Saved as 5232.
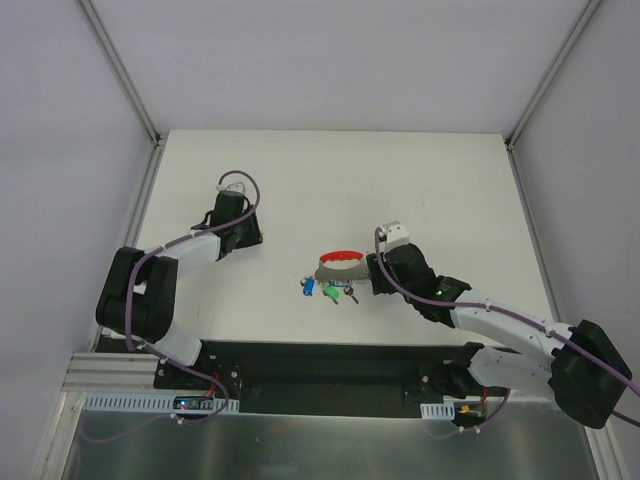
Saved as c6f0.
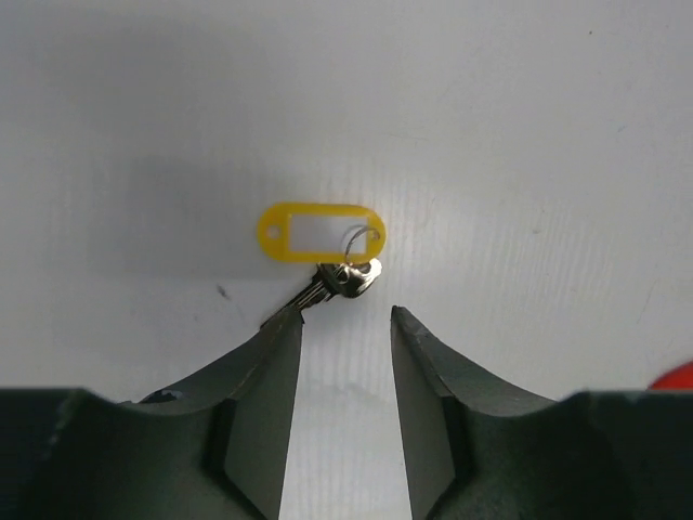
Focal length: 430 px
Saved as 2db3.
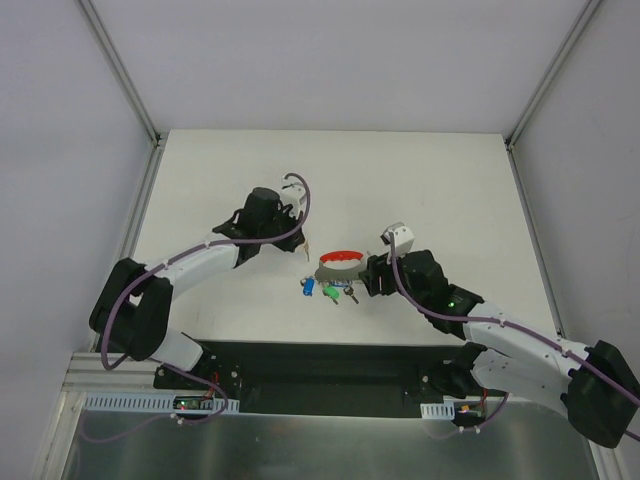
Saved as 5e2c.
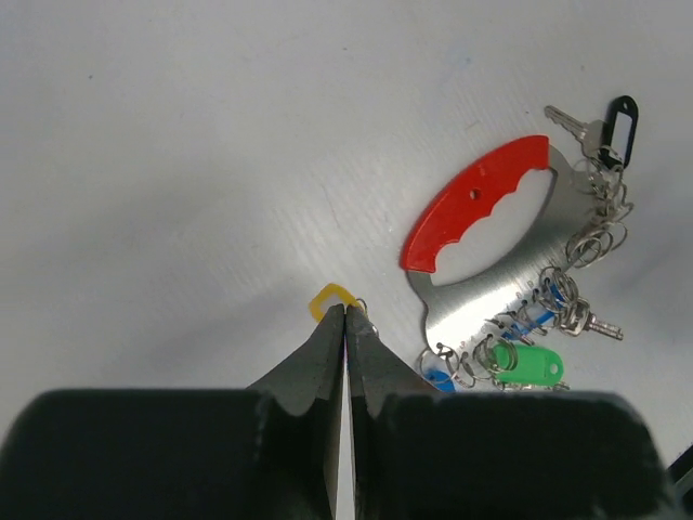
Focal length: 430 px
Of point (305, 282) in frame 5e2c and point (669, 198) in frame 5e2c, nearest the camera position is point (305, 282) in frame 5e2c.
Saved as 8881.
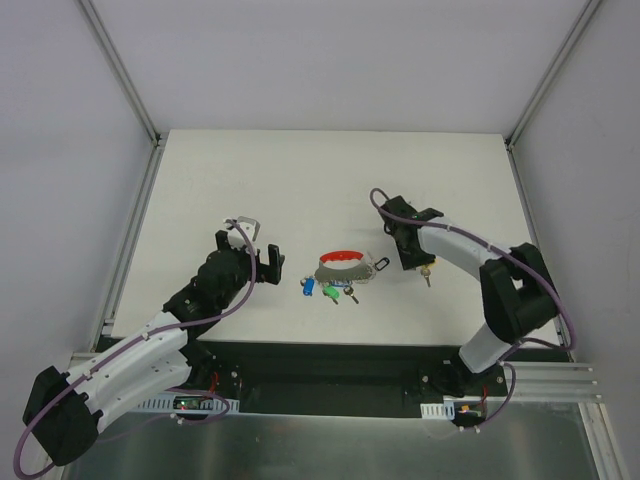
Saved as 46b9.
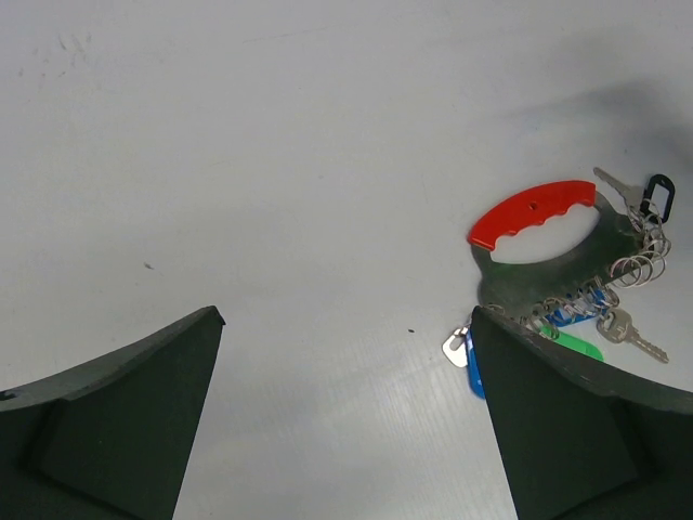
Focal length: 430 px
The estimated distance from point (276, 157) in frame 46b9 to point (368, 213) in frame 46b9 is 8.0cm.
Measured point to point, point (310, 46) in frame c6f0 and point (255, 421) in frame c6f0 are 12.3cm apart.
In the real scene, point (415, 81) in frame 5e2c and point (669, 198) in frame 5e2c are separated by 19.0cm, point to point.
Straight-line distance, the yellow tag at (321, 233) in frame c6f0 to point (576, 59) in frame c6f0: 12.7cm.
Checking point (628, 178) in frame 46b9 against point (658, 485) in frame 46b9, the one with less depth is point (658, 485) in frame 46b9.
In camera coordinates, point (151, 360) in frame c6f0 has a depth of 15.5cm.
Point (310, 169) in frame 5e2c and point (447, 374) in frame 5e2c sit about 13.8cm from each other.
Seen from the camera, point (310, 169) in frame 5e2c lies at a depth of 22.1cm.
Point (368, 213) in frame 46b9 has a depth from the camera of 30.5cm.
